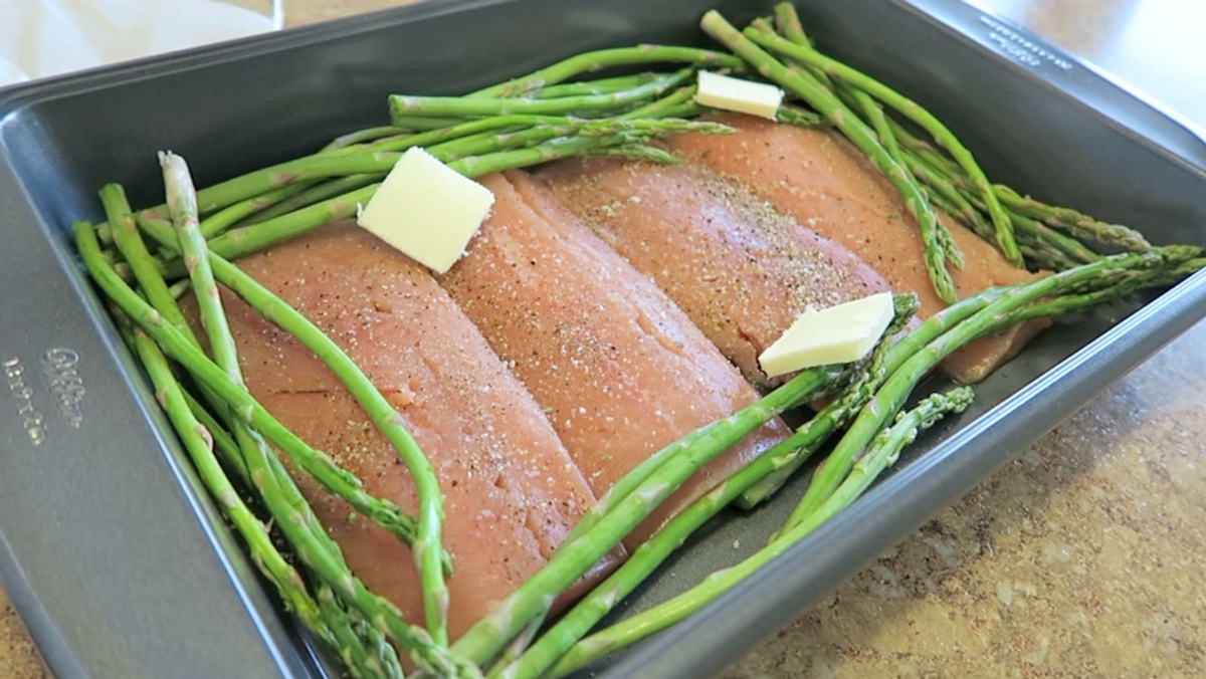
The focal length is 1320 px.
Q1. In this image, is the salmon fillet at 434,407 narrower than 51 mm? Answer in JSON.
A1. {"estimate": false}

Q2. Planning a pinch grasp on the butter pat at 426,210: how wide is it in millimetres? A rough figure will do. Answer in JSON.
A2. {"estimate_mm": 33}

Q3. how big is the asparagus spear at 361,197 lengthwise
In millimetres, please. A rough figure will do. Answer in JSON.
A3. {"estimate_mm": 188}

